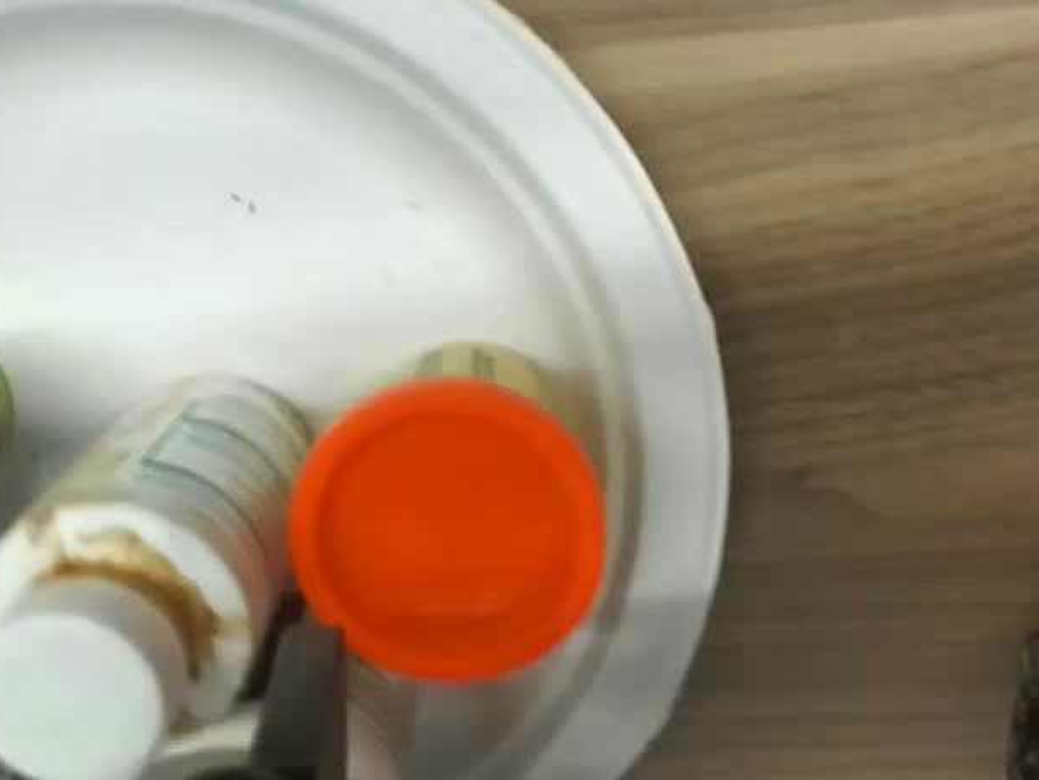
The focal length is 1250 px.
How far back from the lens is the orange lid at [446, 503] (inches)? 7.8 inches
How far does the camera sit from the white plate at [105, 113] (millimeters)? 227 millimeters
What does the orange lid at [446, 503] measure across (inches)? 1.9 inches
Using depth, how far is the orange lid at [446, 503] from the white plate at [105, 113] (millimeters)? 98 millimeters
